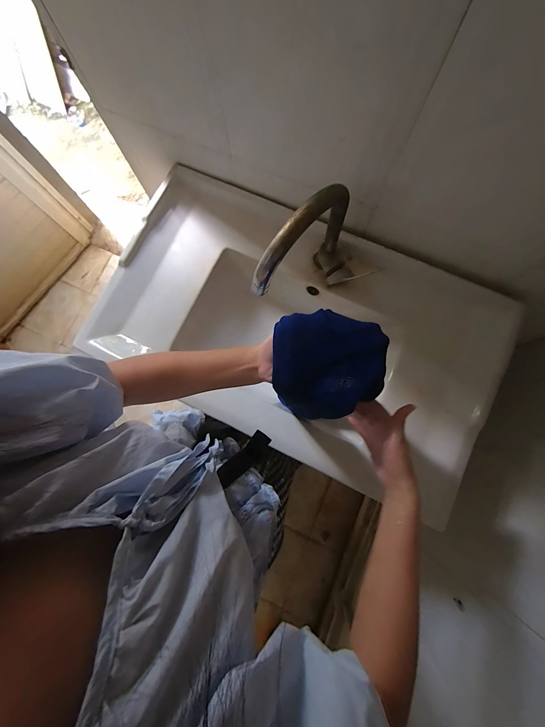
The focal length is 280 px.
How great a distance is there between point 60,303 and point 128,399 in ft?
4.745

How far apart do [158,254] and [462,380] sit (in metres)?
0.688

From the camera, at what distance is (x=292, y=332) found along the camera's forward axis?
1.078ft

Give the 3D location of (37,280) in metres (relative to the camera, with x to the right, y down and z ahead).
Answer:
(-1.136, -0.400, 1.336)

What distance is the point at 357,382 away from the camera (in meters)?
0.328

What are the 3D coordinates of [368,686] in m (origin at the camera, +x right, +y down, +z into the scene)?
(0.066, 0.222, 0.190)

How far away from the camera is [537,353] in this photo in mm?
637

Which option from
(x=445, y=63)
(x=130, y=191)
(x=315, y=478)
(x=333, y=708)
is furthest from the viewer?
(x=130, y=191)

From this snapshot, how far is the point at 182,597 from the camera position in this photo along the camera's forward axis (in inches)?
7.25

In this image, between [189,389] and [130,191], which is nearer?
[189,389]

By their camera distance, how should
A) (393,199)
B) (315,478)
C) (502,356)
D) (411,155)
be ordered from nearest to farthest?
(411,155) → (393,199) → (502,356) → (315,478)

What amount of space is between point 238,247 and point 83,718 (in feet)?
2.164

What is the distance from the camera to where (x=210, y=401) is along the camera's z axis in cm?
55.2

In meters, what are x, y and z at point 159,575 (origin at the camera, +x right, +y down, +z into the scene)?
(-0.074, 0.139, 0.181)

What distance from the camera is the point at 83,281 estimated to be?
145.5 cm

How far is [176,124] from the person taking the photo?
548mm

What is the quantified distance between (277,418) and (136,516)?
0.376 meters

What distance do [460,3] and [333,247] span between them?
0.970 feet

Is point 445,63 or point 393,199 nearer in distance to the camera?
point 445,63

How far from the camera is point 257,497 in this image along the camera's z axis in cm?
38.9

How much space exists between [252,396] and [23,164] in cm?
138.8

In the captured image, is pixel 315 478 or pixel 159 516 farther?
pixel 315 478

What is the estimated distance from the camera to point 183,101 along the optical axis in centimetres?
51.1
